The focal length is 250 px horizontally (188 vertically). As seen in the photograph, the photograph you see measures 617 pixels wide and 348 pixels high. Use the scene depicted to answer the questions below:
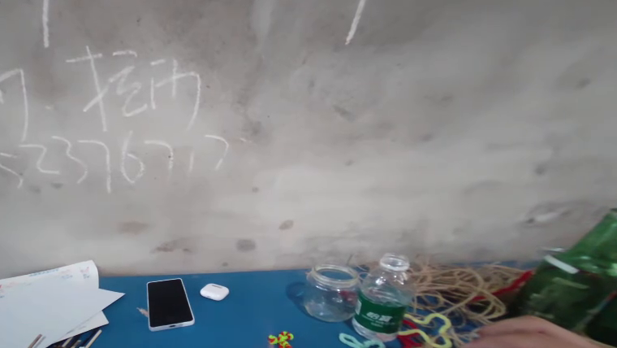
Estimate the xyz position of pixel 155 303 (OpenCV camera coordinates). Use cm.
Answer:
(-26.8, 31.7, 36.9)

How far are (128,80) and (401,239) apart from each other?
76.4 cm

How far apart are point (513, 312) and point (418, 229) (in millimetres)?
283

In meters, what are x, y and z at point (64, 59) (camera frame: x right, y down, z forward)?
(-0.413, -0.279, 0.397)

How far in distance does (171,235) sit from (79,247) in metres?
0.236

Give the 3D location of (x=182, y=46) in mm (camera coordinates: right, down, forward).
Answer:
(-219, -297, 475)

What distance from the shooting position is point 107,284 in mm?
410

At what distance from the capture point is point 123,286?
0.407 meters

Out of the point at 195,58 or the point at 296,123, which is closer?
the point at 195,58

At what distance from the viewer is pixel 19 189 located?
1.242 feet

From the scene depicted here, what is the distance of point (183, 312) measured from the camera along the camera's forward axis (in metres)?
0.359

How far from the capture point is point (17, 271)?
0.382 metres

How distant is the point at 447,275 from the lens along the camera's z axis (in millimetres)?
612

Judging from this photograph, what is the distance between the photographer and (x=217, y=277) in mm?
517

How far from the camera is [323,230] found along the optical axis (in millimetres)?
657

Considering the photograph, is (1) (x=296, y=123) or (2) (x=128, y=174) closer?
(2) (x=128, y=174)

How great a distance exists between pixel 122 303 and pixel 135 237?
0.203 metres

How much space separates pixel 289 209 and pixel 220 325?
0.358 metres

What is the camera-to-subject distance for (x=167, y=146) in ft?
1.602

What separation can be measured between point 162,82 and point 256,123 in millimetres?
202
